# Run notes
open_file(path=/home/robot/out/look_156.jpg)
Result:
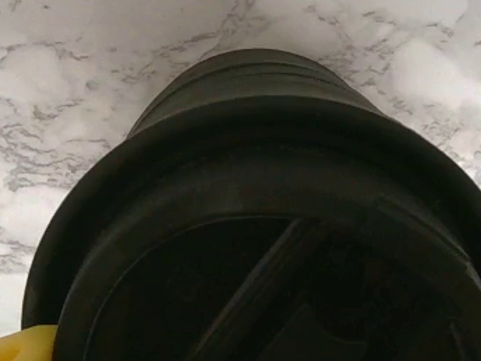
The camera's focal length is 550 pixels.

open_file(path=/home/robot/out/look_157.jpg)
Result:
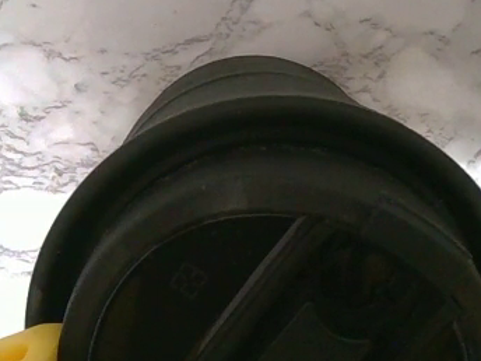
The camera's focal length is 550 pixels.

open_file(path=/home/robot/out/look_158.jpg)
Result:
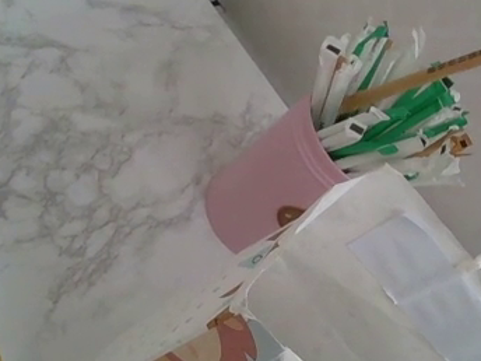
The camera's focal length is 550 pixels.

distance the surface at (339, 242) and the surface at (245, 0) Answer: 55.1 cm
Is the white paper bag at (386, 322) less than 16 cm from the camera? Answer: nope
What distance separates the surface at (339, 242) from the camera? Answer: 27.8 cm
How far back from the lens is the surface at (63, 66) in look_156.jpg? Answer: 18.8 cm
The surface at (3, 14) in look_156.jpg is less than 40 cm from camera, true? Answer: yep
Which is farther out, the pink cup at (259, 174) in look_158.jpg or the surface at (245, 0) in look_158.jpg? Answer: the surface at (245, 0) in look_158.jpg
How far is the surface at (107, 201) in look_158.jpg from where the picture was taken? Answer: 47.2 cm
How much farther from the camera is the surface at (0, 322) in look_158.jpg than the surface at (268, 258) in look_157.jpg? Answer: 30.1 cm
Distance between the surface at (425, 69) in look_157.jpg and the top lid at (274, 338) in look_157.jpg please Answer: 13.6 cm
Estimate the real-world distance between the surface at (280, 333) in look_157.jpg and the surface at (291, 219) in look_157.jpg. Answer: 1.7 cm
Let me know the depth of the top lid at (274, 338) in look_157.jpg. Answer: 7.8 cm
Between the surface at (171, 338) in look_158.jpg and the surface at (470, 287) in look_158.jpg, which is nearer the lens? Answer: the surface at (171, 338) in look_158.jpg
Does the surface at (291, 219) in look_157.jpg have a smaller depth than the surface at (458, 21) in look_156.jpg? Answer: yep
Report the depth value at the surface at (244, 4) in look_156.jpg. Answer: 18.1 cm
